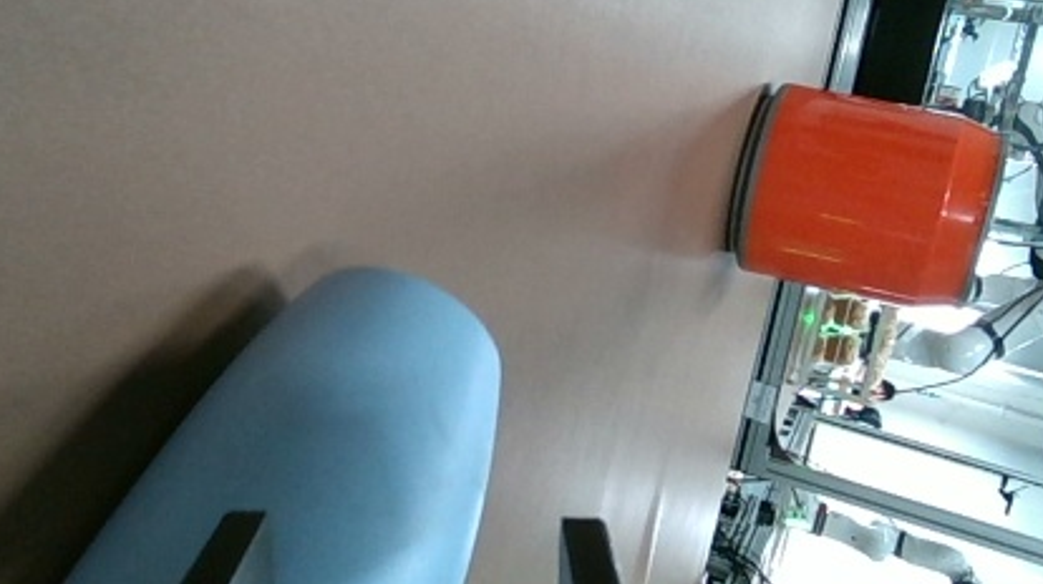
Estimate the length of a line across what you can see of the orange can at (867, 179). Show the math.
Actual size ≈ 16.8 cm
Opposite edges: (843, 287), (885, 103)
Apparent size = sqrt((885 - 843)^2 + (287 - 103)^2) = 189 px
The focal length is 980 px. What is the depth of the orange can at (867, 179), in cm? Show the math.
Distance = focal length * actual size / apparent size = 980 * 16.8 / 189 = 87.1 cm
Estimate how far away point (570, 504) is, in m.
0.598
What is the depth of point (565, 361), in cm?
51.2
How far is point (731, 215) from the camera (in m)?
0.896
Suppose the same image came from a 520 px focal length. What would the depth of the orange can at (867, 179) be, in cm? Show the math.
Distance = focal length * actual size / apparent size = 520 * 16.8 / 189 = 46.2 cm
